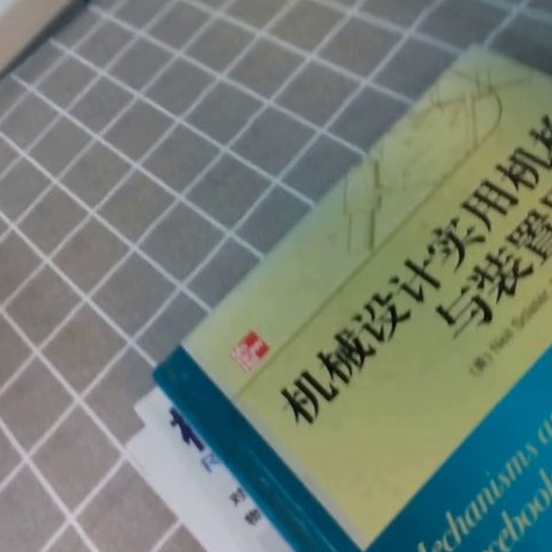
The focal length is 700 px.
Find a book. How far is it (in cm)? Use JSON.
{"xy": [188, 477], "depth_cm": 25.0}
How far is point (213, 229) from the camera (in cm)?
31.0
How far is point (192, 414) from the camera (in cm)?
25.2
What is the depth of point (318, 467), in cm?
22.6
